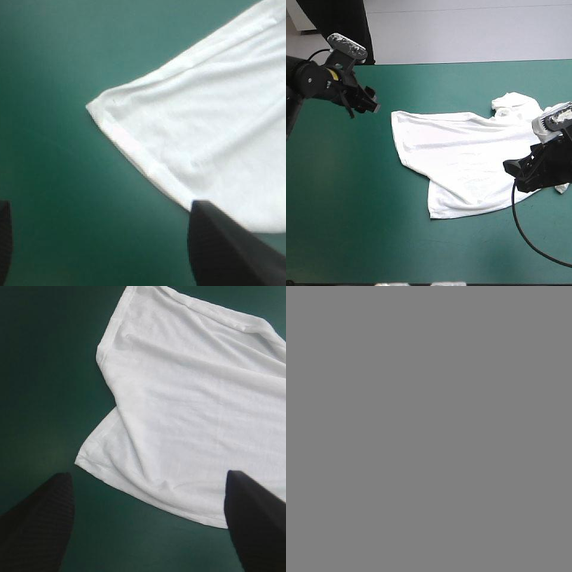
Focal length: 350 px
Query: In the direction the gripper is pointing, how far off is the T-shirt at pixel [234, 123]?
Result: around 263 millimeters
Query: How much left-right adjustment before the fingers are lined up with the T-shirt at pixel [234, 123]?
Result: 151 millimeters to the right
